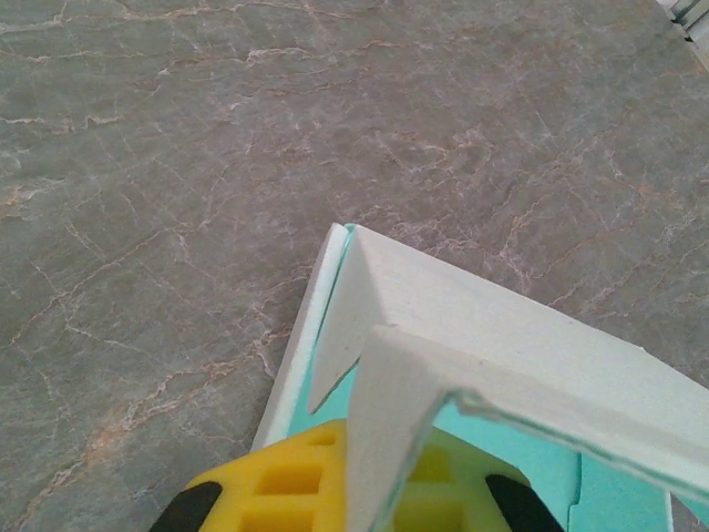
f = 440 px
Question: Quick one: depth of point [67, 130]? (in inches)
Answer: ~7.6 in.

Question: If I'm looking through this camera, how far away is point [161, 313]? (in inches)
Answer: ~6.8 in.

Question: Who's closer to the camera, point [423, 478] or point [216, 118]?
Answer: Point [423, 478].

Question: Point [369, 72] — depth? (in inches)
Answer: ~10.8 in.

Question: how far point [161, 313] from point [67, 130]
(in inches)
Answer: ~3.8 in.

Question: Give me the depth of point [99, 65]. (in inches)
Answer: ~8.3 in.

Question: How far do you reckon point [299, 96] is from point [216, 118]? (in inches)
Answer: ~2.0 in.

